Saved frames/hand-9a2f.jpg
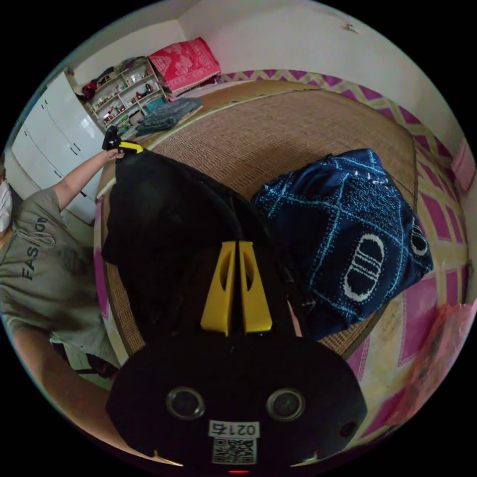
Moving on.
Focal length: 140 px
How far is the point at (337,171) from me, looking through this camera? Approx. 21.1 cm.
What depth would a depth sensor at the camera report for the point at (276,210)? Approx. 23.6 cm.
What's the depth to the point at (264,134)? Approx. 43.1 cm.
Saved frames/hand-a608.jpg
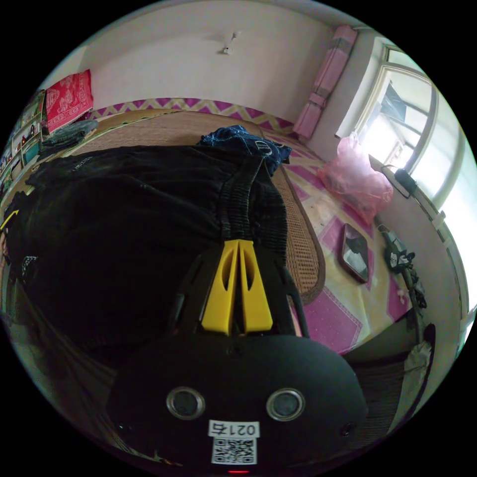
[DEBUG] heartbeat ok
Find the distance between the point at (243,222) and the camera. Approx. 26.2 cm.
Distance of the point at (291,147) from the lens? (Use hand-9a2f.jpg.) Approx. 37.4 cm.
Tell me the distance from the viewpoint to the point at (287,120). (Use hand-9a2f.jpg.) Approx. 46.6 cm.
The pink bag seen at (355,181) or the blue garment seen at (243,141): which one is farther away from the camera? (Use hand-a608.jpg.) The pink bag.
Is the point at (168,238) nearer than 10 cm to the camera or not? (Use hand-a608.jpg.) No.
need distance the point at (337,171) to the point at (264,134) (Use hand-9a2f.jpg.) Approx. 35.8 cm.
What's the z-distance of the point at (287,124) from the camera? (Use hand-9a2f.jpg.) Approx. 44.6 cm.
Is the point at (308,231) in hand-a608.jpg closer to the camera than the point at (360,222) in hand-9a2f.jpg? No.
